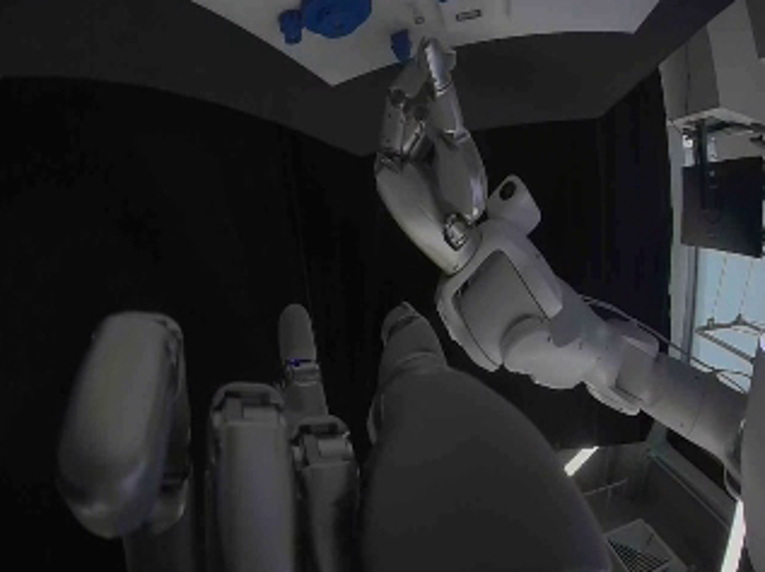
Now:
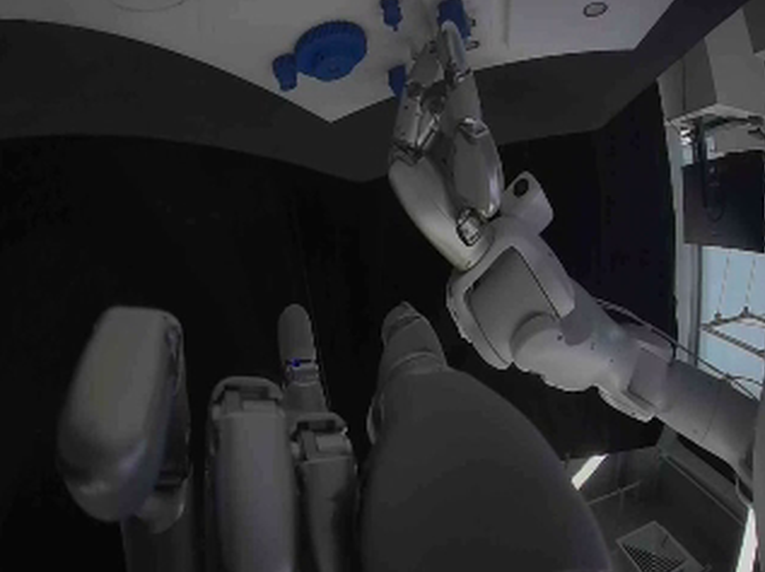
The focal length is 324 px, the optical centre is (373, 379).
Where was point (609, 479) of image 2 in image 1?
[597, 474]
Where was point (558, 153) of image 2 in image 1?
[558, 141]
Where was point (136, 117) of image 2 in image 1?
[142, 63]
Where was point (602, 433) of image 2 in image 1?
[591, 429]
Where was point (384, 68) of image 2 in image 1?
[387, 31]
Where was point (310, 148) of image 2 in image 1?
[311, 113]
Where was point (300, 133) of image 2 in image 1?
[302, 96]
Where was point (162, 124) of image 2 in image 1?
[167, 73]
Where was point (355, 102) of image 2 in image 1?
[358, 65]
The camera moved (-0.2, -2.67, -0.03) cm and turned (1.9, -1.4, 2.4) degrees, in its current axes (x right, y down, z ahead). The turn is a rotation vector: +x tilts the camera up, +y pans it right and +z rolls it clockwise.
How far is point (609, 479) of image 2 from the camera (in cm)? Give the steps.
In image 1: (597, 474)
Lens distortion: too large to triangulate
Estimated depth ≈ 221.5 cm
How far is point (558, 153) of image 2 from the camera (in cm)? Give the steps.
In image 1: (558, 141)
Lens distortion: too large to triangulate
Estimated depth ≈ 73.9 cm
